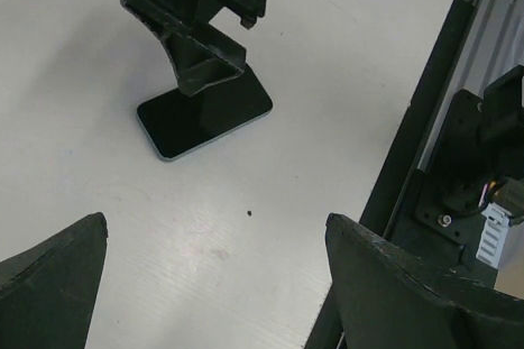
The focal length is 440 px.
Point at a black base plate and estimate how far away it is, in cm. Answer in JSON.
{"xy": [178, 121], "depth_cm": 47.2}
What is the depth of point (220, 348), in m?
0.42
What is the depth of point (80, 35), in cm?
48.9
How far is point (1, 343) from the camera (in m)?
0.08
